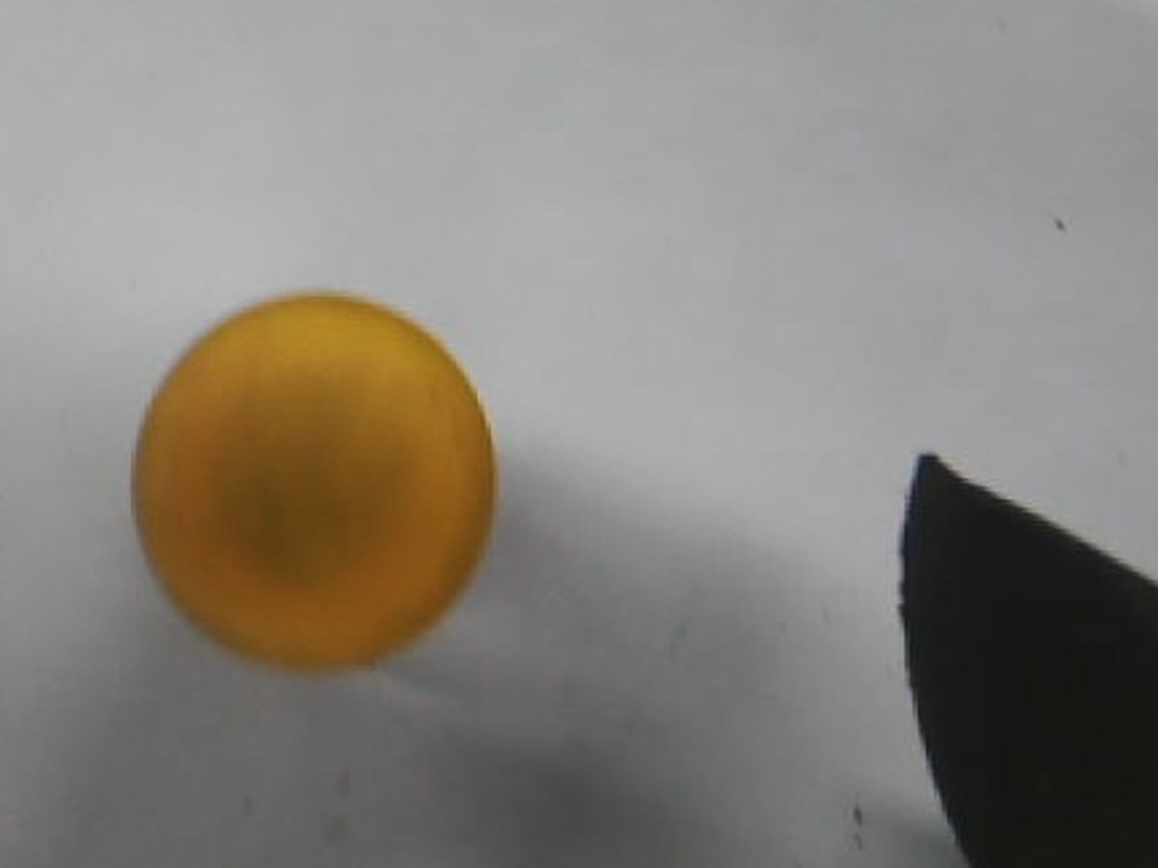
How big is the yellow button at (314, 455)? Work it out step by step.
Physical size ≈ 4.0 cm
Edge pixels: (314, 295), (314, 666)
Size in pixels = 666 − 295 = 371 px
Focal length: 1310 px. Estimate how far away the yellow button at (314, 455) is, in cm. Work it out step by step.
Depth = focal length × physical size ÷ size in pixels = 1310 × 4.0 ÷ 371 = 14.1 cm
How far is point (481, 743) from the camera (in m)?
0.205
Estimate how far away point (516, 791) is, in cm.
20.4
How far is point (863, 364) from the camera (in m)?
0.226
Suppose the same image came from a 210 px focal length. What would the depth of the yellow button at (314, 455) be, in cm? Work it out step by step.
Depth = focal length × physical size ÷ size in pixels = 210 × 4.0 ÷ 371 = 2.3 cm
